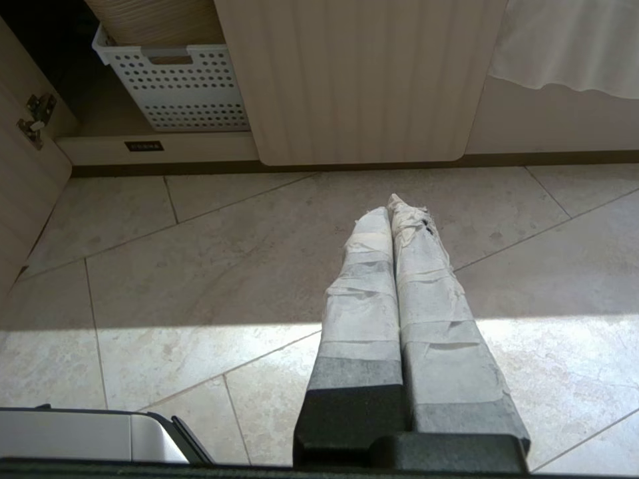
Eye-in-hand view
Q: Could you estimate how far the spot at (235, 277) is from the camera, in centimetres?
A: Approximately 80.6 cm.
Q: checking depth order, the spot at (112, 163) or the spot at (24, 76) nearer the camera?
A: the spot at (24, 76)
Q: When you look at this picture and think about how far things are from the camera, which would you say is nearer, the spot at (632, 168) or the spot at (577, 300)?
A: The spot at (577, 300) is closer.
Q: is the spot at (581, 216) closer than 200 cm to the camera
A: yes
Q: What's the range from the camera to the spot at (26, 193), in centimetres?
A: Close to 80.5 cm.
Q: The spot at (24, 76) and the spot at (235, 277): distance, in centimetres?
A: ~51.9 cm
